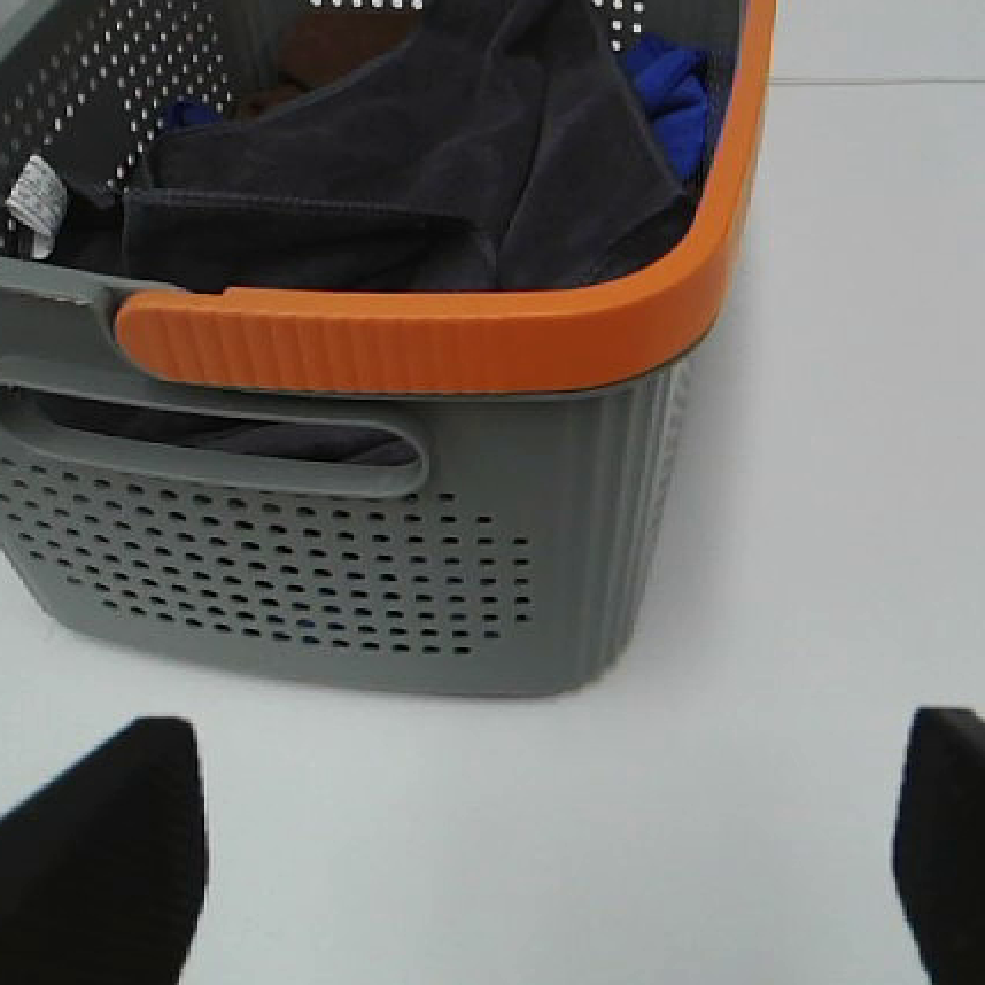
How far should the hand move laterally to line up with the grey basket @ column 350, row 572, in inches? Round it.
left by 2 inches

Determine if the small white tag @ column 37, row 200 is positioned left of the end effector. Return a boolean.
true

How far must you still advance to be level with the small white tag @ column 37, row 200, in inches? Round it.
13 inches

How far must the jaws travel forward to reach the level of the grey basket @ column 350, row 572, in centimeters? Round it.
22 centimeters

